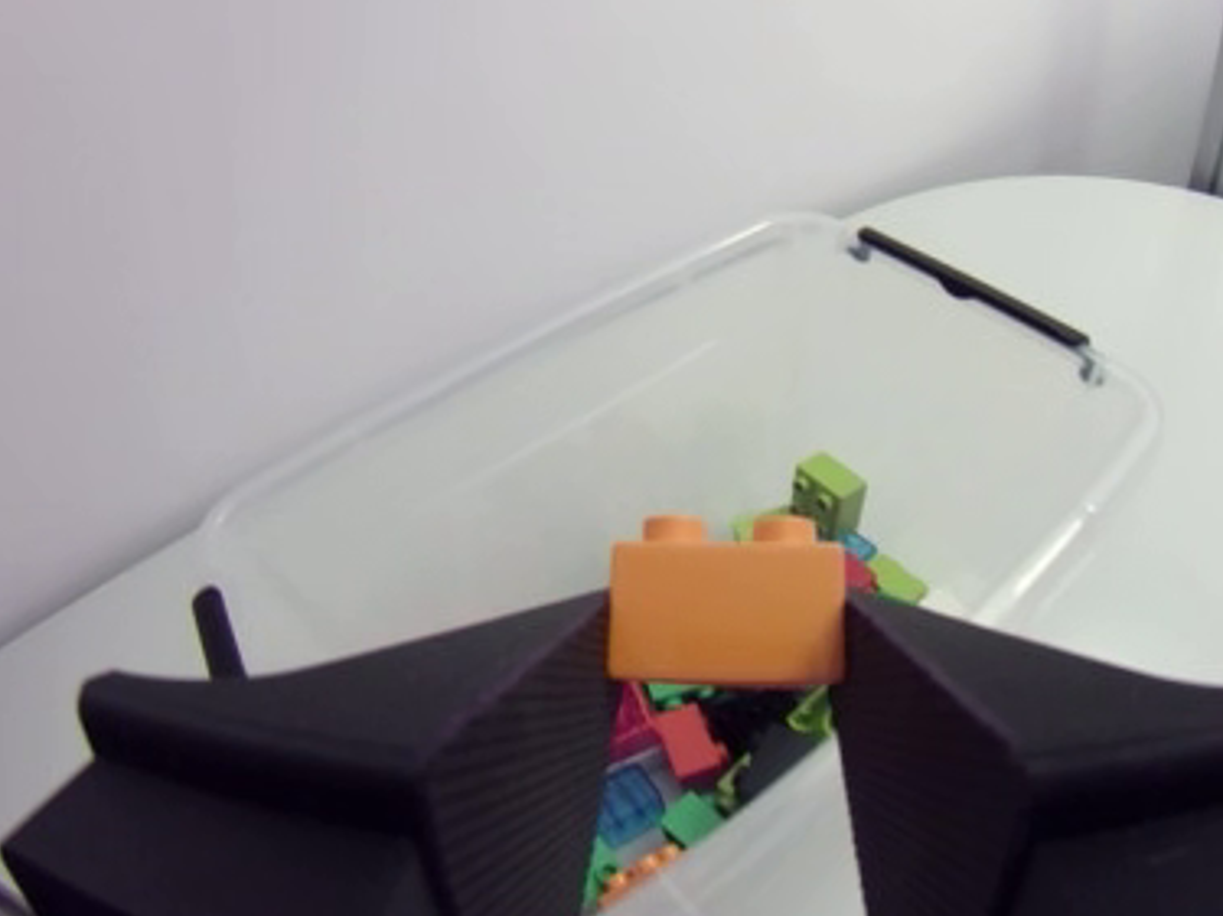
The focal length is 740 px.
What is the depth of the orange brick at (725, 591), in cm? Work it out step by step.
True size ≈ 2.1 cm
Opposite edges: (725, 542), (725, 682)
Size in pixels = 682 − 542 = 140 px
Depth = focal length × true size ÷ size in pixels = 740 × 2.1 ÷ 140 = 11.1 cm
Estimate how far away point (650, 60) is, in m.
0.54
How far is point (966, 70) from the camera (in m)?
0.69
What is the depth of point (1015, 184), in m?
0.74
